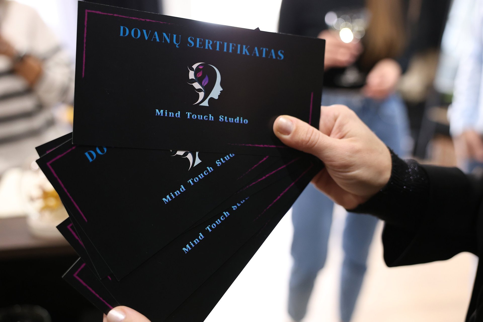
the black gift certificate card seen at column 141, row 194 depth from viewpoint	28.8 cm
